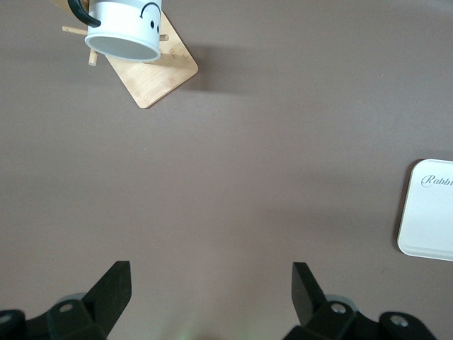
> How far are the pincers' tips from the white smiley cup?
A. 15.6 centimetres
B. 7.9 centimetres
C. 30.8 centimetres
D. 4.0 centimetres
C
